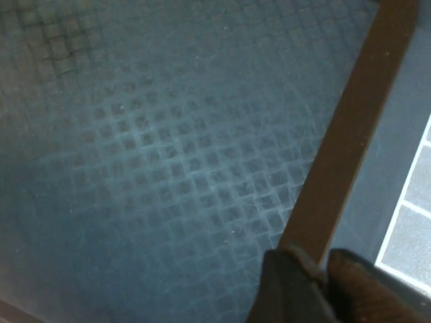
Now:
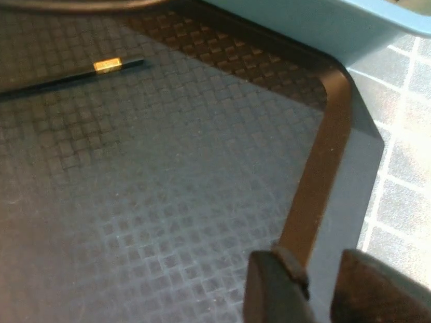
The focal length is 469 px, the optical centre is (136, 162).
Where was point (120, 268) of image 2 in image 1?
[125, 195]
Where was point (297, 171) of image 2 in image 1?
[341, 80]
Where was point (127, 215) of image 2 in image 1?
[134, 133]
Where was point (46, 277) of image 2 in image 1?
[39, 205]
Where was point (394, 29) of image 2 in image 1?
out of view
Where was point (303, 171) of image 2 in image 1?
[348, 79]
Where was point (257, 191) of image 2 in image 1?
[291, 103]
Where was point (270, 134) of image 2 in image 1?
[312, 32]
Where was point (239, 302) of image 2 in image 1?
[261, 233]
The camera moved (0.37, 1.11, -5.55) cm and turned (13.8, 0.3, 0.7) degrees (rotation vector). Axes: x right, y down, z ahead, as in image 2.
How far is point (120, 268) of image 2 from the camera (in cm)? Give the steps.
In image 1: (125, 195)
Lens distortion: small
Corrected for the turn = (125, 195) rotated by (-13.8, -0.3, -0.7) degrees = (123, 313)
Shift in y = 313 − 268 = 45 px
Pixels from centre = 313 − 162 = 151 px
Depth = (focal length × move down − pixels from centre × move ahead) / shift = (469 × 1.11 − 151 × (-5.55)) / 45 = (520.59 − (-838.05)) / 45 = 1358.64 / 45 = 30.2 cm
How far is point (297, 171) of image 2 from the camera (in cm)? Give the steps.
In image 1: (341, 80)
Lens distortion: small
Corrected for the turn = (341, 80) rotated by (-13.8, -0.3, -0.7) degrees = (335, 191)
Shift in x = 335 − 297 = 38 px
Pixels from centre = 335 − 136 = 199 px
Depth = (focal length × move right − pixels from centre × move ahead) / shift = (469 × 0.37 − 199 × (-5.55)) / 38 = (173.53 − (-1104.45)) / 38 = 1277.98 / 38 = 33.6 cm
